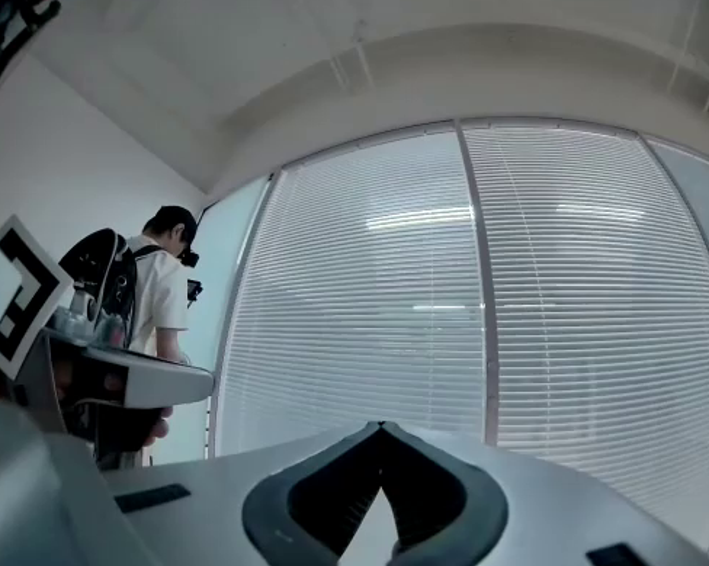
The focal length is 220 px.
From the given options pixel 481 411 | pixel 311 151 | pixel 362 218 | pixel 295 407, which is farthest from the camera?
pixel 311 151

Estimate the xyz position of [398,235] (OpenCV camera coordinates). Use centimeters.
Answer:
(16.2, -17.7, 80.1)

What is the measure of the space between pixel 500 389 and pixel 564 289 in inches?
13.55

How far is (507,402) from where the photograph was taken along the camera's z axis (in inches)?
15.62

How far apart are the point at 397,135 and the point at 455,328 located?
1134mm

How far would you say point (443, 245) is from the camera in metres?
0.699

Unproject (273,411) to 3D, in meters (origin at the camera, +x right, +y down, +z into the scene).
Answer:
(-0.288, 0.434, 0.662)

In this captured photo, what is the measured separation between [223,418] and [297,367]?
435 mm

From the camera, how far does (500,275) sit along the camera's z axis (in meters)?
0.563

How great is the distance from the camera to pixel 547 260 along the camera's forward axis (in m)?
0.519

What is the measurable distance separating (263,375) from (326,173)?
109.4cm

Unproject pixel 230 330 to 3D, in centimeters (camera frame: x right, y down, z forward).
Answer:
(-57.4, 20.3, 93.3)

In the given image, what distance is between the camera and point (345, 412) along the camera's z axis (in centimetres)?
56.7

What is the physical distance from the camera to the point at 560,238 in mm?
528

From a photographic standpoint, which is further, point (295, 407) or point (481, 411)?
point (295, 407)

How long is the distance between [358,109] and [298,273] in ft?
3.460

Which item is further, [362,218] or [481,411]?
[362,218]

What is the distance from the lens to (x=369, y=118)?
1.179 metres

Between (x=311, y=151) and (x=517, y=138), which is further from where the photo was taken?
(x=311, y=151)

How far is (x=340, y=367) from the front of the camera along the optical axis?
0.645 meters

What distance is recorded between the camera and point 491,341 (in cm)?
48.4

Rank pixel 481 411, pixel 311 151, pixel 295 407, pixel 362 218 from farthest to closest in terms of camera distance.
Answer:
pixel 311 151
pixel 362 218
pixel 295 407
pixel 481 411

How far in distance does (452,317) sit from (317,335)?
0.445m
